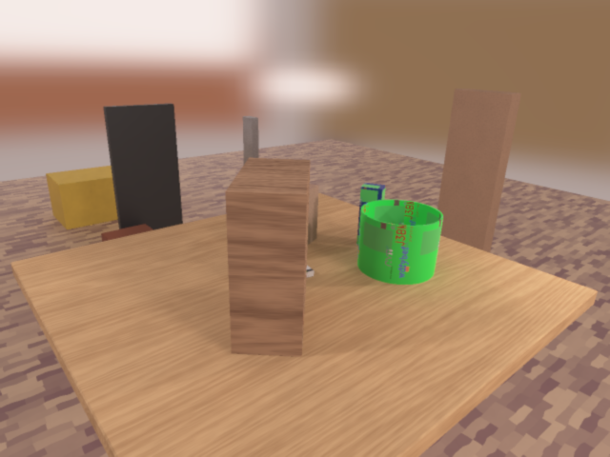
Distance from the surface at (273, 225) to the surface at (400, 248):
325 millimetres
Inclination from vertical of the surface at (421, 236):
0 degrees
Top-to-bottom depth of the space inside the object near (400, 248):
114 millimetres
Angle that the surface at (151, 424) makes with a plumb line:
90 degrees
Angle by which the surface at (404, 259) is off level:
89 degrees
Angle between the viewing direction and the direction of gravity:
69 degrees
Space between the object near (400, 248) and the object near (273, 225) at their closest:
131 millimetres
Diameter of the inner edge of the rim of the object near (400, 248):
146 millimetres
